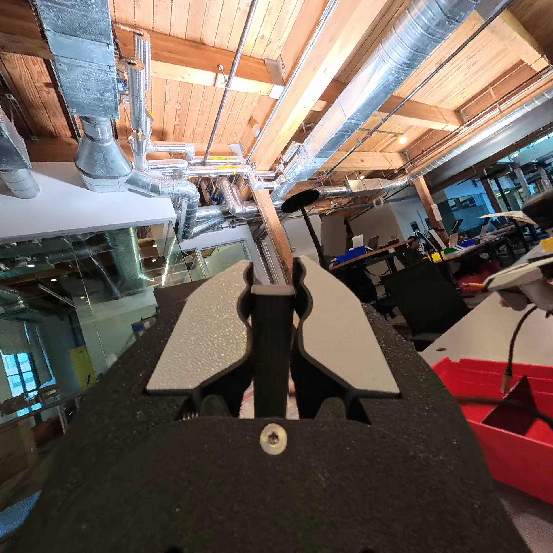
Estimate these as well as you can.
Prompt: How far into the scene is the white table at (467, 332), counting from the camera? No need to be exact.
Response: Approximately 100 cm

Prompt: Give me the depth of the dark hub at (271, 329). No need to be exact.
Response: Approximately 12 cm

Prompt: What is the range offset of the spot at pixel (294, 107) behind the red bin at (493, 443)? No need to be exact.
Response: Approximately 211 cm

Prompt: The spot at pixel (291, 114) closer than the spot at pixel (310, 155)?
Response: Yes

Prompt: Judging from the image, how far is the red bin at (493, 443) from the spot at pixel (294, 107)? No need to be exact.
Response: Approximately 293 cm

